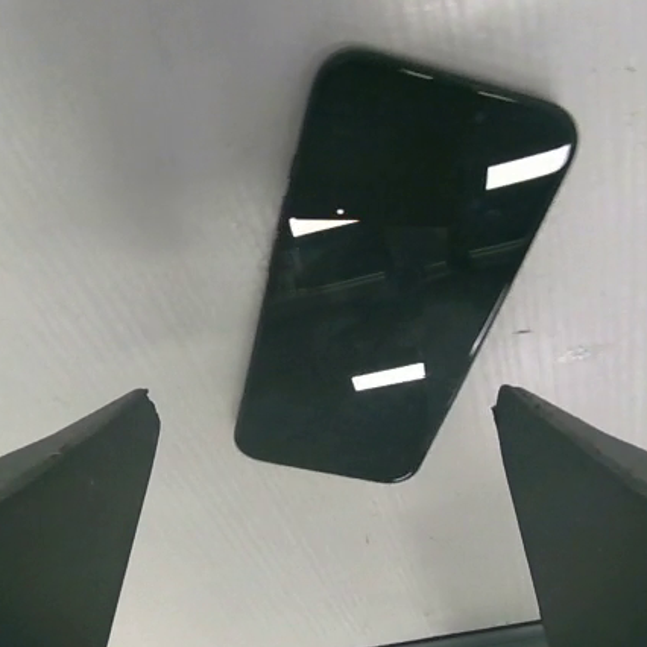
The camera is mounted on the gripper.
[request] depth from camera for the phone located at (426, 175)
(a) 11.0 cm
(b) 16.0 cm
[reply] (b) 16.0 cm
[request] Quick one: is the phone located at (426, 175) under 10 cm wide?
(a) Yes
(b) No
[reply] (a) Yes
